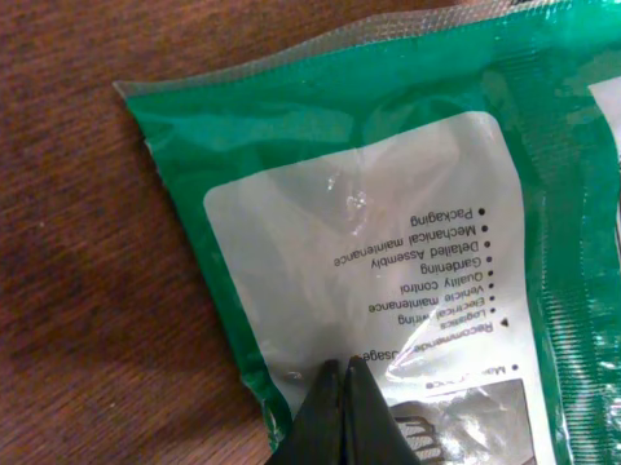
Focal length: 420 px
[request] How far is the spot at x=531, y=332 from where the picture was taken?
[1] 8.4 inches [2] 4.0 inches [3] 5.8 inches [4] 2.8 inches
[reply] 2
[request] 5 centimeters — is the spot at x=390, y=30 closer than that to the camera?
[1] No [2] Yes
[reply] 1
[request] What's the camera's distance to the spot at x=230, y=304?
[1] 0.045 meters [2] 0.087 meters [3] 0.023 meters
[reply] 2
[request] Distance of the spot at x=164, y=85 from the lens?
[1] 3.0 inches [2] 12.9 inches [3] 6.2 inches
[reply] 1
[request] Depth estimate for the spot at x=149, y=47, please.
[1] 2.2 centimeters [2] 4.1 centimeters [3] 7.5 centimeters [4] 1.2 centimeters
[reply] 3
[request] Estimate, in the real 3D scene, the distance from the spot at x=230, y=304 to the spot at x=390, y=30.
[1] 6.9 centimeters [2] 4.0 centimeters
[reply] 1
